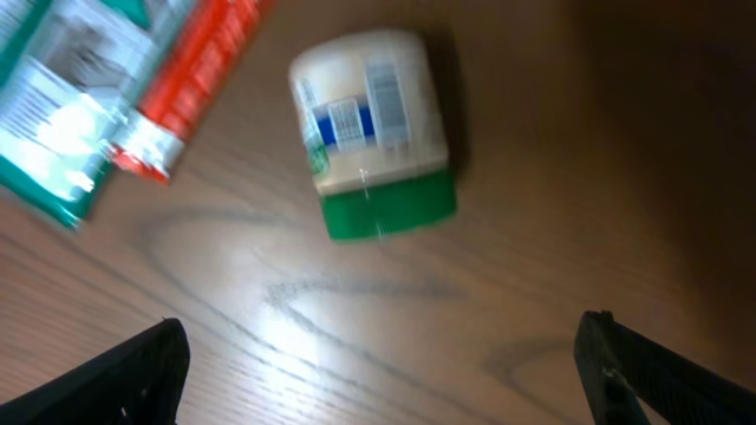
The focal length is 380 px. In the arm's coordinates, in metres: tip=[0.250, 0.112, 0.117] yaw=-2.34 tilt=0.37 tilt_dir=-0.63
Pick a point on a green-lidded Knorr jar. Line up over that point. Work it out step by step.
Green-lidded Knorr jar: pixel (360, 77)
Going straight down, the gripper lands at: (387, 255)
Error right in the picture ~ -0.011 m
Error up in the picture ~ 0.090 m
Picture right, in the arm's axes = (cos(yaw), sin(yaw)) = (cos(-2.34), sin(-2.34)) = (-0.696, -0.718)
Picture up, in the arm's axes = (-sin(yaw), cos(yaw)) = (0.718, -0.696)
Move = error right * picture right + error up * picture up = -0.011 * (-0.696, -0.718) + 0.090 * (0.718, -0.696) = (0.072, -0.055) m
New position = tip + move = (0.250, 0.112) + (0.072, -0.055) = (0.322, 0.057) m
Distance to move = sqrt(0.072**2 + (-0.055)**2) = 0.091 m
Lined up before moving (within 0.02 m)? 0.091 >= 0.02, so no
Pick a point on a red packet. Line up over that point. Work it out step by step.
Red packet: pixel (150, 141)
Going straight down, the gripper lands at: (387, 255)
Error right in the picture ~ -0.137 m
Error up in the picture ~ 0.068 m
Picture right, in the arm's axes = (cos(yaw), sin(yaw)) = (cos(-2.34), sin(-2.34)) = (-0.696, -0.718)
Picture up, in the arm's axes = (-sin(yaw), cos(yaw)) = (0.718, -0.696)
Move = error right * picture right + error up * picture up = -0.137 * (-0.696, -0.718) + 0.068 * (0.718, -0.696) = (0.144, 0.051) m
New position = tip + move = (0.250, 0.112) + (0.144, 0.051) = (0.394, 0.163) m
Distance to move = sqrt(0.144**2 + 0.051**2) = 0.153 m
Lined up before moving (within 0.02 m)? 0.153 >= 0.02, so no
